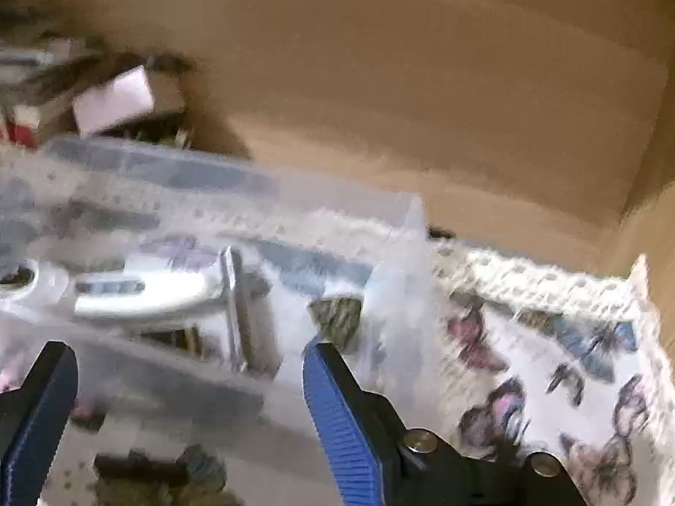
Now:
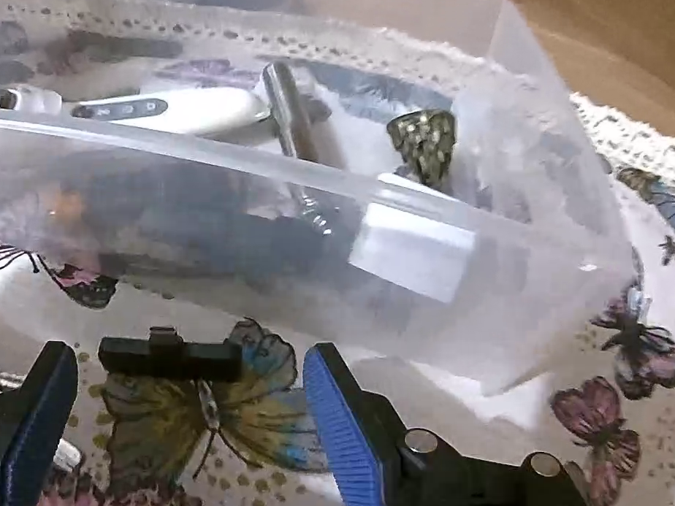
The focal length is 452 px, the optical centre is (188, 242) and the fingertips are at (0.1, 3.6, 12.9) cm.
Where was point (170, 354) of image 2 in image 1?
[142, 466]
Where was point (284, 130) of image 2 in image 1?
[231, 305]
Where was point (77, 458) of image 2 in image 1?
out of view
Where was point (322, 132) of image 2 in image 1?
[260, 307]
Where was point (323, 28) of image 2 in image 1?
[274, 210]
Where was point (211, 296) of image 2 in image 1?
[170, 429]
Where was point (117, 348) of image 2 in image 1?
[106, 462]
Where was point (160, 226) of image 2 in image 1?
[135, 379]
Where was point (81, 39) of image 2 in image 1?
[79, 206]
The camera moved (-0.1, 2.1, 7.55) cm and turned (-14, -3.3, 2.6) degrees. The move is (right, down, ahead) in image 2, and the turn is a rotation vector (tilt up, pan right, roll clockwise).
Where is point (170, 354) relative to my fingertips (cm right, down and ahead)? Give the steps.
In image 1: (142, 466)
Lens distortion: too large to triangulate
Estimated depth ≈ 13.1 cm
Right of the camera = (x − centre x) × depth ÷ focal length = (170 − 188) × 13.1 ÷ 452 = -0.5 cm
Down from the camera = (y − centre y) × depth ÷ focal length = (354 − 242) × 13.1 ÷ 452 = 3.2 cm
Offset = (right, down, depth) − fingertips = (-0.5, 3.2, 13.1) − (0.1, 3.6, 12.9) = (-0.6, -0.4, 0.2) cm
Between the fingers? yes
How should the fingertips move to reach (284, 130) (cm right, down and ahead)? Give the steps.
In image 1: (231, 305)
Lens distortion: too large to triangulate
Estimated depth ≈ 18.9 cm
Right of the camera ≈ 4.2 cm
Down from the camera ≈ -4.9 cm
Offset = (right, down, depth) − fingertips = (4.2, -4.9, 18.9) − (0.1, 3.6, 12.9) = (4.1, -8.5, 6.0) cm
Between the fingers? no
